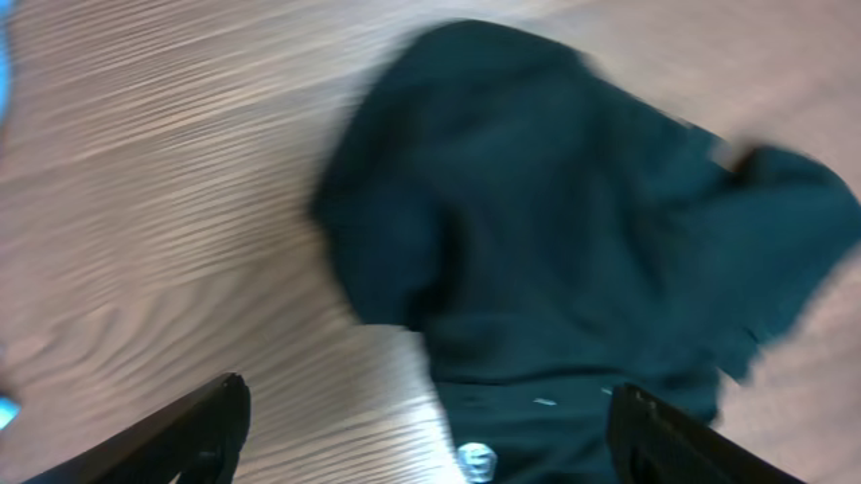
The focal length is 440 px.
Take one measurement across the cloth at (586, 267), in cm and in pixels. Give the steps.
True size ≈ 30.7 cm
Opposite edges: (367, 96), (719, 370)
Apparent size = √((719 - 367)² + (370 - 96)²) = 446 px
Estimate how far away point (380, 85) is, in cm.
26.5
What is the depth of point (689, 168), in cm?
27.7
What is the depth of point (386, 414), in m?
0.30
